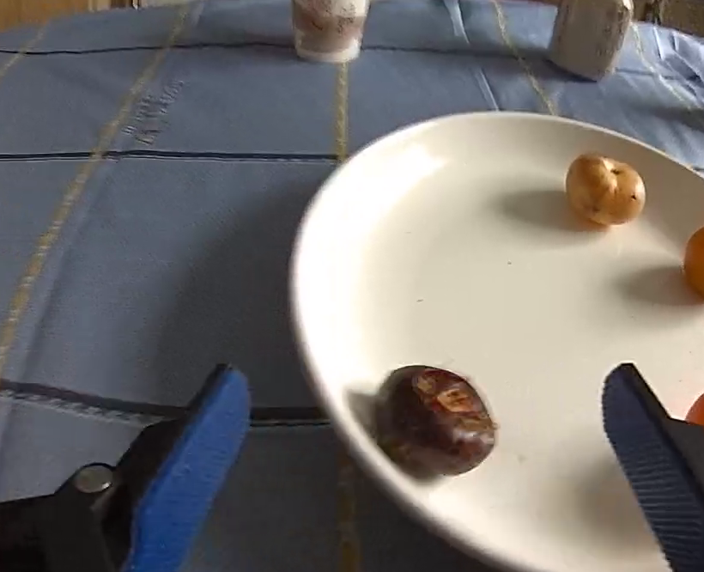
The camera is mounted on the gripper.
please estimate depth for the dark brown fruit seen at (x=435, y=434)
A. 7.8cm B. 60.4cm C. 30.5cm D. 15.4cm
D.

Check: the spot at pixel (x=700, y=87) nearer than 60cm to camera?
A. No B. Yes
B.

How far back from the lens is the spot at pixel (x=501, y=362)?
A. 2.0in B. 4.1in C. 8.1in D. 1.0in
C.

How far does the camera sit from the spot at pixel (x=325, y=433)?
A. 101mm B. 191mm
B.

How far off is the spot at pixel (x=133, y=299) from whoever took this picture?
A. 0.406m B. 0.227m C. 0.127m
B.

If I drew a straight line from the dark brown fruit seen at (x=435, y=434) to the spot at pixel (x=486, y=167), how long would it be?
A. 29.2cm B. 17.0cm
B.

